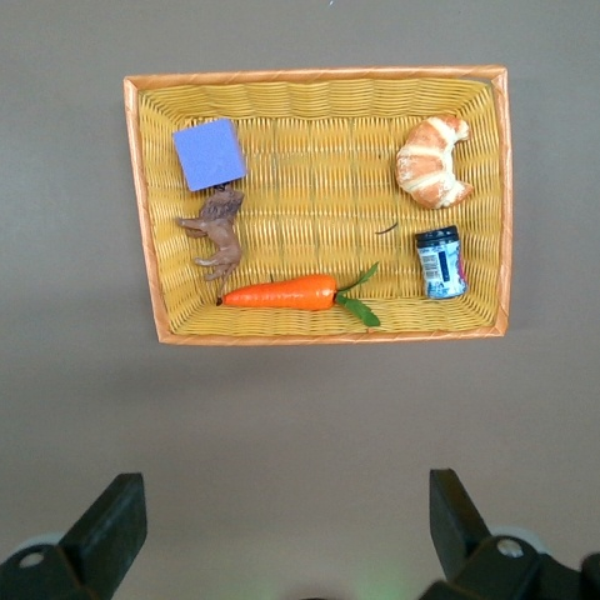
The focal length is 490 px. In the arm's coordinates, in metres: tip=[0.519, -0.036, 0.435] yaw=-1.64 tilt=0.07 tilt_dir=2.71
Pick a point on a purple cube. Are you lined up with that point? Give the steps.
Purple cube: at (209, 149)
Where the gripper would land: (317, 290)
Gap right in the picture ≈ -0.106 m
Gap up in the picture ≈ 0.152 m
Picture right, in the arm's axes = (cos(yaw), sin(yaw)) = (cos(-1.64), sin(-1.64)) = (-0.069, -0.998)
Picture up, in the arm's axes = (-sin(yaw), cos(yaw)) = (0.998, -0.069)
Move = gap right * picture right + gap up * picture up = -0.106 * (-0.069, -0.998) + 0.152 * (0.998, -0.069) = (0.159, 0.095) m
Target = tip + move = (0.519, -0.036) + (0.159, 0.095) = (0.678, 0.059) m
Length of the move = sqrt(0.159^2 + 0.095^2) = 0.185 m
Lined up (within 0.02 m)? 0.185 >= 0.02, so no
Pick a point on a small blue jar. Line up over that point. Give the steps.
Small blue jar: at (439, 244)
Where the gripper would land: (317, 290)
Gap right in the picture ≈ 0.137 m
Gap up in the picture ≈ 0.052 m
Picture right, in the arm's axes = (cos(yaw), sin(yaw)) = (cos(-1.64), sin(-1.64)) = (-0.069, -0.998)
Picture up, in the arm's axes = (-sin(yaw), cos(yaw)) = (0.998, -0.069)
Move = gap right * picture right + gap up * picture up = 0.137 * (-0.069, -0.998) + 0.052 * (0.998, -0.069) = (0.042, -0.140) m
Target = tip + move = (0.519, -0.036) + (0.042, -0.140) = (0.561, -0.176) m
Length of the move = sqrt(0.042^2 + (-0.140)^2) = 0.146 m
Lined up already (within 0.02 m)? 0.146 >= 0.02, so no
